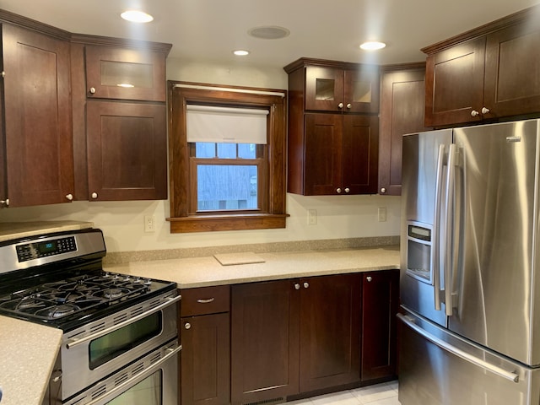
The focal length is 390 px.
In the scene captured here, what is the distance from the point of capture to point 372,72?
9.37ft

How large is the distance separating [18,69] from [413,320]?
252 cm

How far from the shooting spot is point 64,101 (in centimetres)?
219

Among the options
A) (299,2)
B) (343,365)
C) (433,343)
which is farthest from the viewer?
(343,365)

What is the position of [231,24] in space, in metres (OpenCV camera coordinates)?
(-0.20, -0.94, 2.08)

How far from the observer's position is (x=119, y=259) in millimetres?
2670

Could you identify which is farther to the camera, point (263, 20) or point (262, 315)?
point (262, 315)

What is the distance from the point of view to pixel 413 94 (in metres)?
2.80

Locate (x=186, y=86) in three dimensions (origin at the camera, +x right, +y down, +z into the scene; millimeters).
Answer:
(-579, -800, 2717)

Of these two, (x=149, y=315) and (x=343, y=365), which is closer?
(x=149, y=315)

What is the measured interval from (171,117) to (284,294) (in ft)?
4.63

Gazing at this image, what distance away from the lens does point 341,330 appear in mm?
2600

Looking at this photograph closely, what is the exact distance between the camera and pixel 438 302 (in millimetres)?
2031

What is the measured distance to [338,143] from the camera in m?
2.83

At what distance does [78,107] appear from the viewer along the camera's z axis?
89.1 inches

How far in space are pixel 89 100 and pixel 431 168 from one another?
1.96 meters

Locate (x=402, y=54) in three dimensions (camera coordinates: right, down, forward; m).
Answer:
(0.88, -0.98, 2.60)

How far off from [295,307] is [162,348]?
0.83 metres

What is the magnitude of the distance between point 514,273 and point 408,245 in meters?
0.67

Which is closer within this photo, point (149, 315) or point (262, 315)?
point (149, 315)

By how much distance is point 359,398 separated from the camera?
8.57 ft

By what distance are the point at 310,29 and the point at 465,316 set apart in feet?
5.53

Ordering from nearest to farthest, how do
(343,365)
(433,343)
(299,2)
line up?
(299,2)
(433,343)
(343,365)
